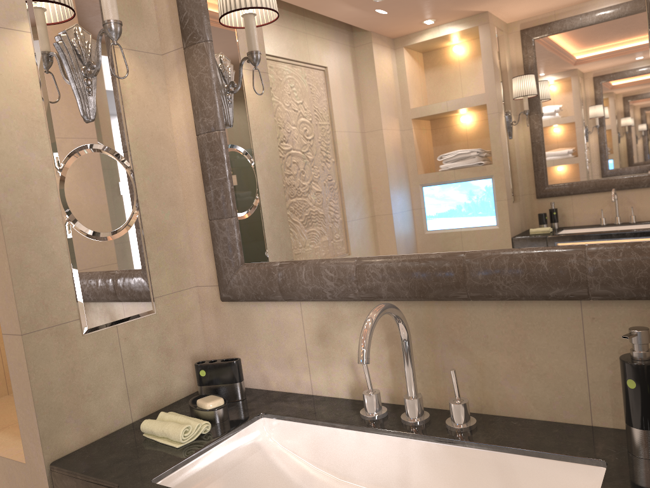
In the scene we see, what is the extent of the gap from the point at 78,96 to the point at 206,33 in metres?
0.34

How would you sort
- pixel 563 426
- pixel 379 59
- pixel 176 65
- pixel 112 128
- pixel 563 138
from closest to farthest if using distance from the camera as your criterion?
pixel 563 138 → pixel 563 426 → pixel 379 59 → pixel 112 128 → pixel 176 65

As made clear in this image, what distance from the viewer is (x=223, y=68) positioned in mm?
1392

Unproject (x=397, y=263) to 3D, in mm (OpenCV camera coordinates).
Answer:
(153, 41, 1187)

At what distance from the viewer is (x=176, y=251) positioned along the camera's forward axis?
153 centimetres

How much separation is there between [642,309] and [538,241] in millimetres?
206

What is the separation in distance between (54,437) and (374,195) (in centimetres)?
87

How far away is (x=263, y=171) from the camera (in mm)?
1370

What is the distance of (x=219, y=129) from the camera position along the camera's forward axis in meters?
1.41

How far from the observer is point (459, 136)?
43.0 inches

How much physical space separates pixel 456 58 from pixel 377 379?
71 centimetres

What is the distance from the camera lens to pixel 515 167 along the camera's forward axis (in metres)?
1.04

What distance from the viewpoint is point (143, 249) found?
144 centimetres

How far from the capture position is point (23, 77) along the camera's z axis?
3.96 ft

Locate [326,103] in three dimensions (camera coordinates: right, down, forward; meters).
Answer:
(0.00, -0.31, 1.24)

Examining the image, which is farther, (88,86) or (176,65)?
(176,65)

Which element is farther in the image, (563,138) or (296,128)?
(296,128)

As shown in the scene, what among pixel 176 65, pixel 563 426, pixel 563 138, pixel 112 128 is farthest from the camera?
pixel 176 65

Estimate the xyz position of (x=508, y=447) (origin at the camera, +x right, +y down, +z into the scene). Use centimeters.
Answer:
(33, 36, 101)

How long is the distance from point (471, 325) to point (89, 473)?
32.4 inches

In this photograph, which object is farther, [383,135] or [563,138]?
[383,135]

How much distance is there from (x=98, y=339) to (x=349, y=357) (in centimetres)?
59

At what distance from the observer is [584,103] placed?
0.96 meters
